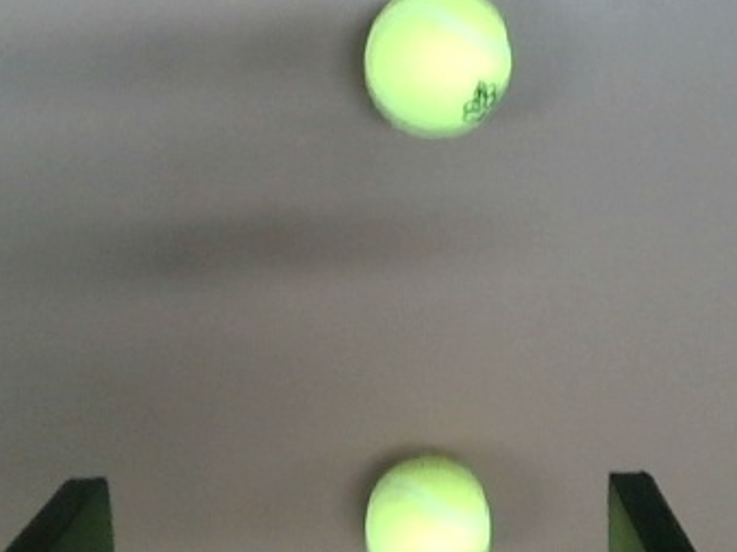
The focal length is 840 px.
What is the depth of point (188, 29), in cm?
42.2
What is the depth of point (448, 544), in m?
0.424
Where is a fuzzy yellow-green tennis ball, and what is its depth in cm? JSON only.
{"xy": [438, 59], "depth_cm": 37.0}
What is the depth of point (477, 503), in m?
0.444
